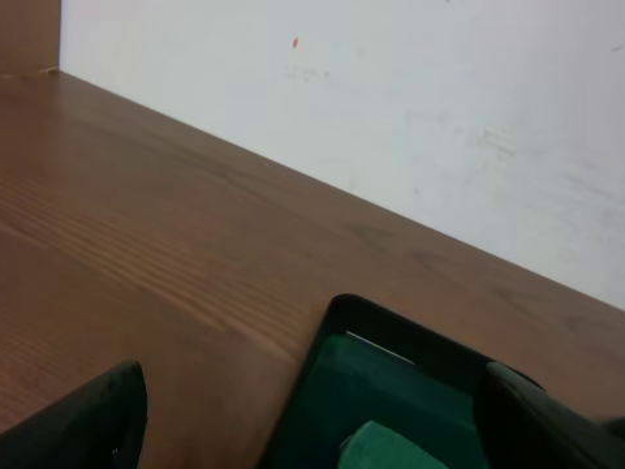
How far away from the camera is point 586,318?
0.546 m

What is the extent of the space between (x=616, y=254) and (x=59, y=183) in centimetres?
69.2

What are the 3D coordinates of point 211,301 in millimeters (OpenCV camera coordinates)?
(-84, 56, 352)

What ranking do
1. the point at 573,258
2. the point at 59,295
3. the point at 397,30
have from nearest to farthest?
the point at 59,295 < the point at 397,30 < the point at 573,258

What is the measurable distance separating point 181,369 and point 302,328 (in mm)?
110

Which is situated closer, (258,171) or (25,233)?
(25,233)

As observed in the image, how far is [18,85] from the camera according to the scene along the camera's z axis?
576 millimetres

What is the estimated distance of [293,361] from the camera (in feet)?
1.070

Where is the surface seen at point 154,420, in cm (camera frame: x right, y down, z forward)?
(-9.5, 11.1, 25.1)

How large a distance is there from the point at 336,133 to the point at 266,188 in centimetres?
13.2

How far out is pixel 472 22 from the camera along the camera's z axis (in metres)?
0.502

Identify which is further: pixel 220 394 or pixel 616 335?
pixel 616 335

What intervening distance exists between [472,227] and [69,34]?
0.668 m

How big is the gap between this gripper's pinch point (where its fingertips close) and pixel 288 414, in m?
0.201

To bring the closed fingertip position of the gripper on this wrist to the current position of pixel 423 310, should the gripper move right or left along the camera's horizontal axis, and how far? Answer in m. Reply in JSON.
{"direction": "right", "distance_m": 0.117}

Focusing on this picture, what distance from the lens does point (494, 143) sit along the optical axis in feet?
1.814

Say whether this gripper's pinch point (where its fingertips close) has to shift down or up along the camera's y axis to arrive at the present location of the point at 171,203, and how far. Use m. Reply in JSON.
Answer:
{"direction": "up", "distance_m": 0.067}

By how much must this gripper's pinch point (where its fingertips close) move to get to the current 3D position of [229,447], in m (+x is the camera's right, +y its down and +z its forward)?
(-0.049, 0.094, 0.157)

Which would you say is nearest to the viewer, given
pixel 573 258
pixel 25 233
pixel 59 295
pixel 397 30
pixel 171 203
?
pixel 59 295

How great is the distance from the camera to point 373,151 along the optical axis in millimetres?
597

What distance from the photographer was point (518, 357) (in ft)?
1.398

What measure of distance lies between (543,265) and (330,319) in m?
0.408

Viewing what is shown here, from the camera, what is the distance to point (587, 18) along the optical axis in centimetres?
47.3

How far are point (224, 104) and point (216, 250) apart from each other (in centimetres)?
29.8

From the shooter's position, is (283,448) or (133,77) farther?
(133,77)

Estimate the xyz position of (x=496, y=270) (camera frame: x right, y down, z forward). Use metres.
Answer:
(0.251, 0.049, 0.576)

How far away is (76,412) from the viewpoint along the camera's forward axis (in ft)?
0.224
